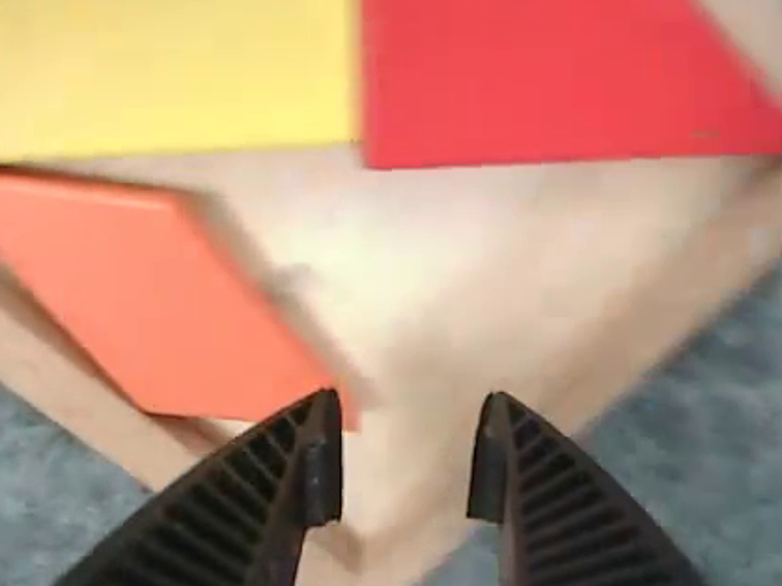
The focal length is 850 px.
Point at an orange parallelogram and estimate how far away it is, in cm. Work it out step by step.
Position in the image: (140, 290)
Opposite edges: (67, 334), (196, 215)
Span in the image = sqrt((196 - 67)^2 + (334 - 215)^2) = 176 px
Real span ≈ 2.9 cm
Depth = focal length * real span / span in the image = 850 * 2.9 / 176 = 14.0 cm
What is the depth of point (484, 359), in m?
0.147
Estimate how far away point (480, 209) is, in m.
0.139
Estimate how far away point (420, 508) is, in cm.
15.1
